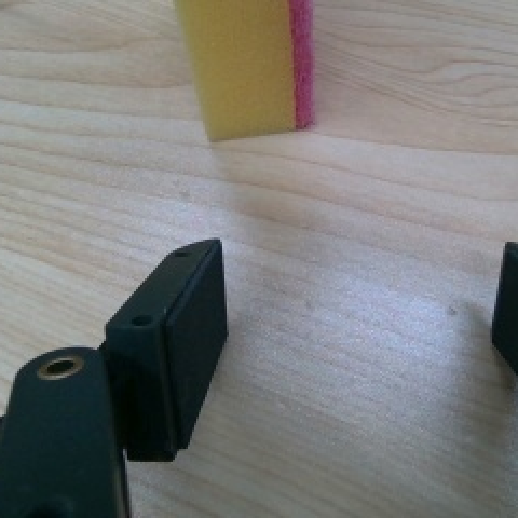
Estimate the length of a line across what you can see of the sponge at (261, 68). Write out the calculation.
Actual span ~ 3.0 cm
Opposite edges: (193, 71), (314, 66)
Apparent span = sqrt((314 - 193)**2 + (71 - 66)**2) = 121 px
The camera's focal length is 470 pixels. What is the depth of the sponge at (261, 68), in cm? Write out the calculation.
Distance from the camera = focal length * actual span / apparent span = 470 * 3.0 / 121 = 11.7 cm
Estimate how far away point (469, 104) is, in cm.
14.3
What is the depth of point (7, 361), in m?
0.10
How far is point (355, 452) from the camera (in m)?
0.10
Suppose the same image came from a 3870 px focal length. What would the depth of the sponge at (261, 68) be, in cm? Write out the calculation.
Distance from the camera = focal length * actual span / apparent span = 3870 * 3.0 / 121 = 96.0 cm
